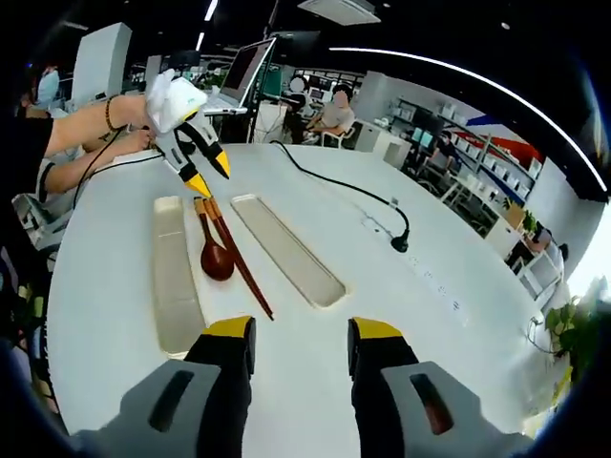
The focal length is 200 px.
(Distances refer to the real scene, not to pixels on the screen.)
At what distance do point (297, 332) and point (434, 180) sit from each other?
418.2cm

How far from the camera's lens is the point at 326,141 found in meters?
2.071

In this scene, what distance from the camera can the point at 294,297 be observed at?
0.226 metres

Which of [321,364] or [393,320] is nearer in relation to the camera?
[321,364]

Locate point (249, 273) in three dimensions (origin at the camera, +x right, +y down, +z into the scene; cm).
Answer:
(-6.4, 5.4, 23.2)

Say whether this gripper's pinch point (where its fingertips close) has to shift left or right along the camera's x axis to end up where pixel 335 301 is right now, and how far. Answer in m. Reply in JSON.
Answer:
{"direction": "right", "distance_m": 0.028}

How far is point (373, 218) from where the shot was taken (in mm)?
425

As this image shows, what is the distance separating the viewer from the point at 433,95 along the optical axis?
132.04 inches

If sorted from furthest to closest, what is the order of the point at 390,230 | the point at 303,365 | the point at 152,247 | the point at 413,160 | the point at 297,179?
the point at 413,160, the point at 297,179, the point at 390,230, the point at 152,247, the point at 303,365

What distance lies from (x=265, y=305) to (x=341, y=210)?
0.270 meters

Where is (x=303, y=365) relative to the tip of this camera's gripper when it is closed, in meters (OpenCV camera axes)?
(-0.011, 0.079, 0.036)

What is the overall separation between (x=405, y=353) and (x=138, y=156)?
628mm

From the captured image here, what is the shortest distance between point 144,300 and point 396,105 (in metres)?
5.813

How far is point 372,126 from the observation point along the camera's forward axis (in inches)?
111.94

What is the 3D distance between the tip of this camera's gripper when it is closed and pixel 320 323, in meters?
0.093

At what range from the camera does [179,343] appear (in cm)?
14.0

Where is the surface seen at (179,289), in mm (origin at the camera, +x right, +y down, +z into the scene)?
(-137, 67, 185)

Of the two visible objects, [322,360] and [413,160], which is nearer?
[322,360]

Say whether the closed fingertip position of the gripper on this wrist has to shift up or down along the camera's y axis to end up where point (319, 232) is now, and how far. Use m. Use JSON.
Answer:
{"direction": "up", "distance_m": 0.050}

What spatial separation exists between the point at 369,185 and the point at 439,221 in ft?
0.857

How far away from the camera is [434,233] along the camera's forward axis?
0.459 meters

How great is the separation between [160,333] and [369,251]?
0.323m

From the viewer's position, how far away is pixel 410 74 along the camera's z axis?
11.273 feet

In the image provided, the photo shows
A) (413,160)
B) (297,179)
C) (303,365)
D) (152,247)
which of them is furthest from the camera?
(413,160)

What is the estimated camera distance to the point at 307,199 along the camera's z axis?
0.410 metres

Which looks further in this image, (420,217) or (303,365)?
(420,217)

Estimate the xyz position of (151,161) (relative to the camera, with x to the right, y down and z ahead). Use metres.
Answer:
(-0.386, -0.171, 0.382)
